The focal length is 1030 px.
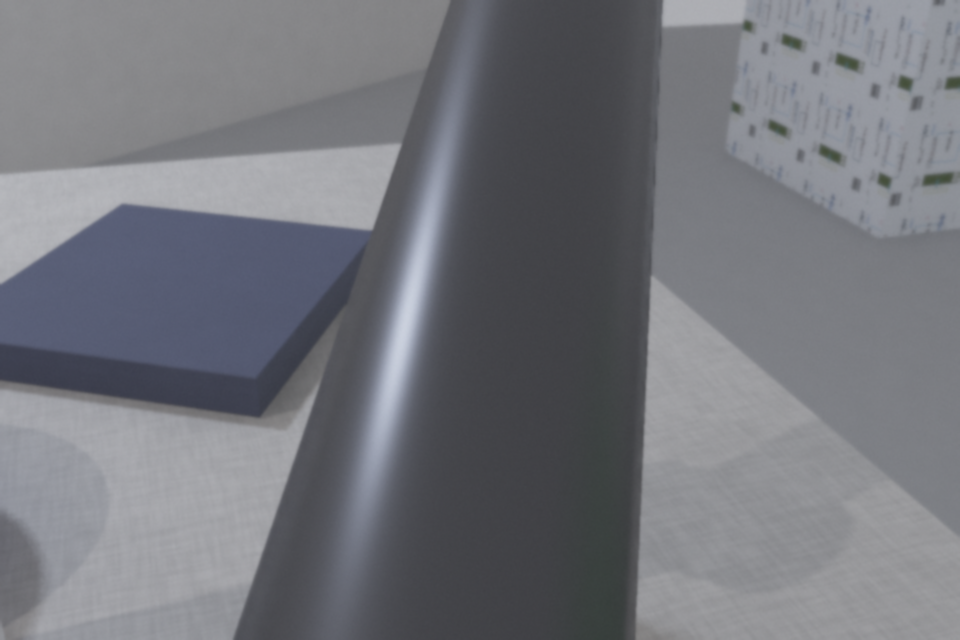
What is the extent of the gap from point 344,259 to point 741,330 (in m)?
1.716

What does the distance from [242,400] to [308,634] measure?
47.4cm

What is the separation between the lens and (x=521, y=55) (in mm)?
185

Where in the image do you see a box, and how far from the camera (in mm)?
(178,307), 633 mm

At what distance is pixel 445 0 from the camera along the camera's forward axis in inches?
170.91

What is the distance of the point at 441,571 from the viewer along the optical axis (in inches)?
4.37

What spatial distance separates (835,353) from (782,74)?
1207mm

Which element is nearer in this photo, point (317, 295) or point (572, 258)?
point (572, 258)

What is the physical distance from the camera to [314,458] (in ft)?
0.432

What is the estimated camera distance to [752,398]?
60.6 cm

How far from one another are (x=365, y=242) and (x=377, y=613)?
2.080ft

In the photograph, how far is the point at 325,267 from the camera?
69.2 cm

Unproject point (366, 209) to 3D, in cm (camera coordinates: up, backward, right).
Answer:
(9.2, -86.2, -9.4)

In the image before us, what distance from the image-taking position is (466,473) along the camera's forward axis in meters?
0.120

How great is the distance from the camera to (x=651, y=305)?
2.341 ft

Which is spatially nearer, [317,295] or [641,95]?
[641,95]

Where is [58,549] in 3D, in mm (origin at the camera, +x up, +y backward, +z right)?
(-104, -470, -192)

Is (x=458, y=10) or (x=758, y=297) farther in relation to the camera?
(x=758, y=297)
